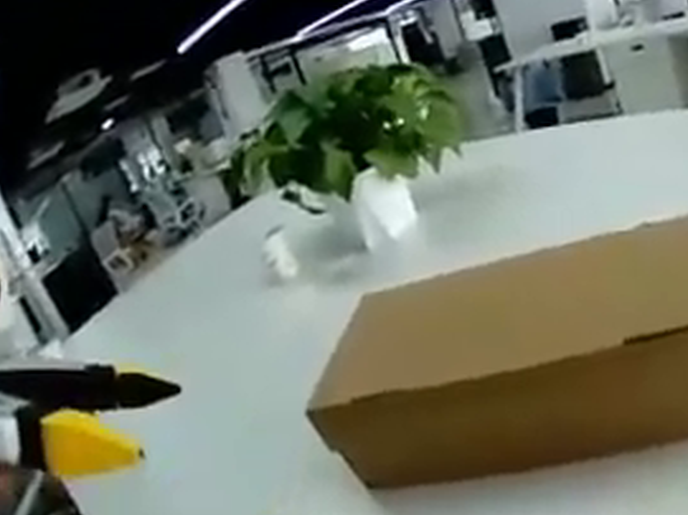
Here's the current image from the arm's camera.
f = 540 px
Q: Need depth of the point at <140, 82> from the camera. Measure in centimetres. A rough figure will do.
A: approximately 594 centimetres
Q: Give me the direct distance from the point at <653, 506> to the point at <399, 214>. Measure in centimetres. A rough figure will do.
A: approximately 68 centimetres
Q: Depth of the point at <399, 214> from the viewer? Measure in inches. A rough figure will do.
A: approximately 35 inches
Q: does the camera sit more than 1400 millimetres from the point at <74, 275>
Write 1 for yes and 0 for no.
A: 1
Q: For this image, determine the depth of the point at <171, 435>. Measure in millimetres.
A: approximately 635 millimetres
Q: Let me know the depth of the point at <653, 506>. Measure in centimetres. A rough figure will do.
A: approximately 24 centimetres
